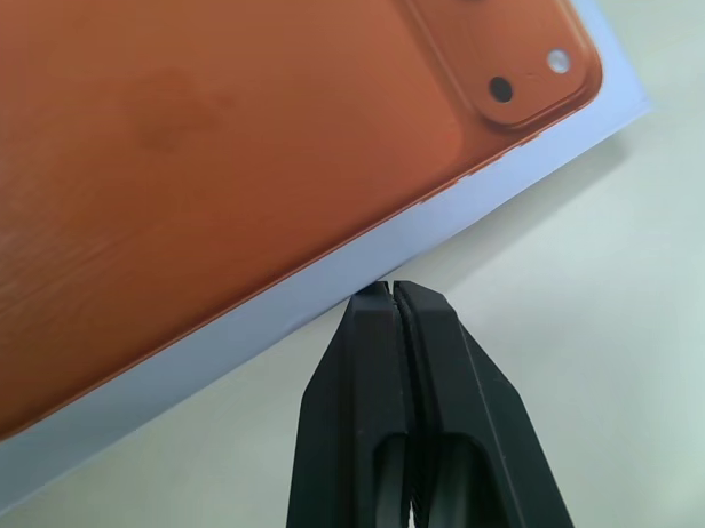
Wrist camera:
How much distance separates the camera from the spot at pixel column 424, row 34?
approx. 4.3 in

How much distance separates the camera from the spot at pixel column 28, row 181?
approx. 3.4 in

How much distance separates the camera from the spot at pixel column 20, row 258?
approx. 3.4 in

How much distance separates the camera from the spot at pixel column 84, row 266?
approx. 3.4 in

